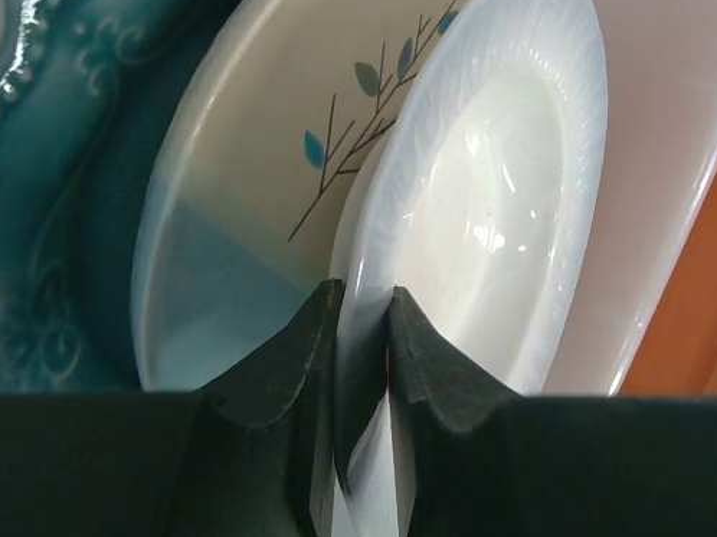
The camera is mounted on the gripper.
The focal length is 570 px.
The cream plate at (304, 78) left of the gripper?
Yep.
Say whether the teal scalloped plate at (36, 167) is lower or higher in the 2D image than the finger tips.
Higher.
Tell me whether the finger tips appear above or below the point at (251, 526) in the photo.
Above.
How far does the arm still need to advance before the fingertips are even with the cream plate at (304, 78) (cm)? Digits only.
3.3
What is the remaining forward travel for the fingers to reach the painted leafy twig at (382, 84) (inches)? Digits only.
2.1
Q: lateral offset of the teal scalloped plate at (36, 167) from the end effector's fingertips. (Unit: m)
left: 0.064
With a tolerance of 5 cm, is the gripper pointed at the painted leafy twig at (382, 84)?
Yep.
